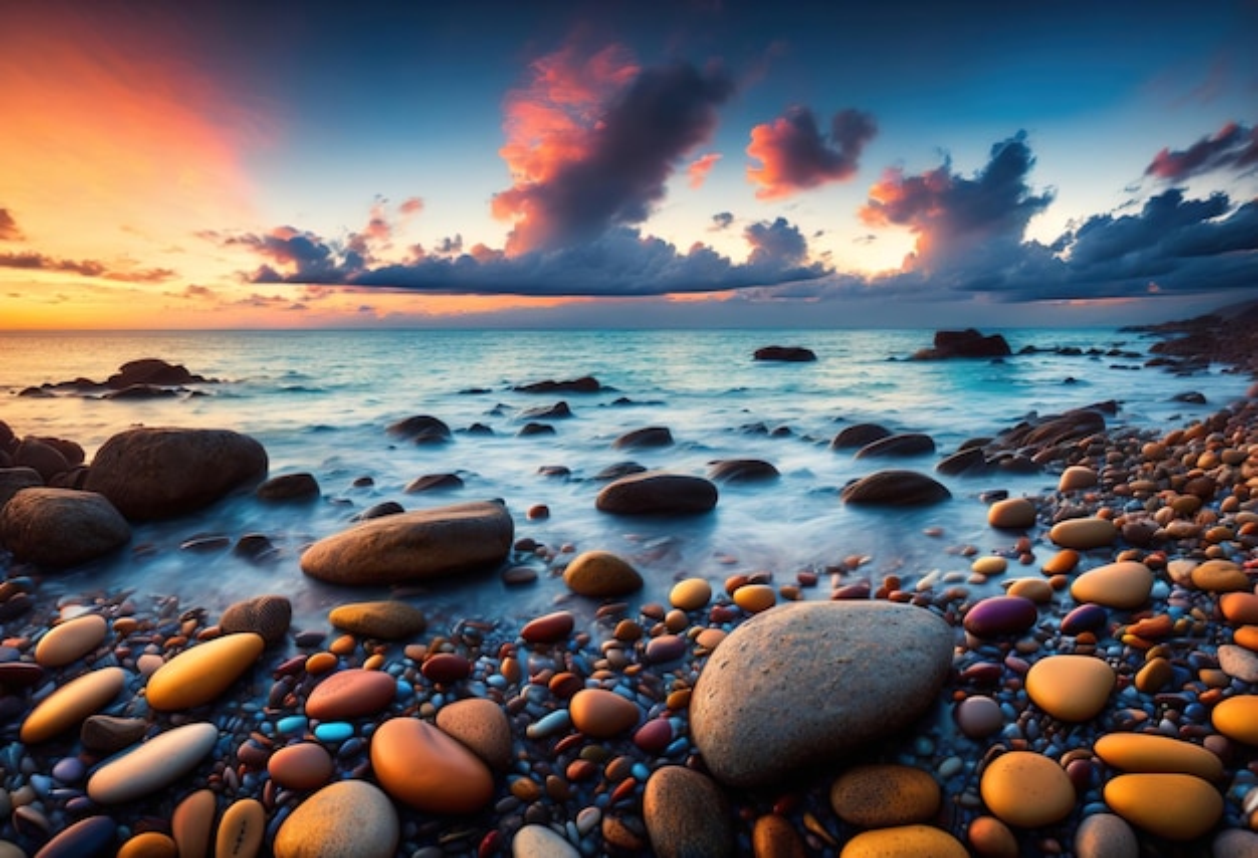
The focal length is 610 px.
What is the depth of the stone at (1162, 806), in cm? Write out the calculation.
Edge pixels: (1103, 799), (1223, 800)
Actual size ≈ 36.2 cm
Size in pixels = √((1223 − 1103)² + (800 − 799)²) = 120 px
Depth = focal length × actual size ÷ size in pixels = 610 × 36.2 ÷ 120 = 184.0 cm
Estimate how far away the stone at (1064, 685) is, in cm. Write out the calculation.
Edge pixels: (1024, 685), (1115, 685)
Actual size ≈ 34.6 cm
Size in pixels = 1115 − 1024 = 91 px
Depth = focal length × actual size ÷ size in pixels = 610 × 34.6 ÷ 91 = 231.9 cm
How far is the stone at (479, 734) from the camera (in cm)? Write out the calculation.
Edge pixels: (440, 708), (511, 762)
Actual size ≈ 33.7 cm
Size in pixels = √((511 − 440)² + (762 − 708)²) = 89 px
Depth = focal length × actual size ÷ size in pixels = 610 × 33.7 ÷ 89 = 231.0 cm
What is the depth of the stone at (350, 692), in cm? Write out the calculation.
Edge pixels: (306, 700), (396, 695)
Actual size ≈ 37.0 cm
Size in pixels = √((396 − 306)² + (700 − 695)²) = 90 px
Depth = focal length × actual size ÷ size in pixels = 610 × 37.0 ÷ 90 = 250.8 cm
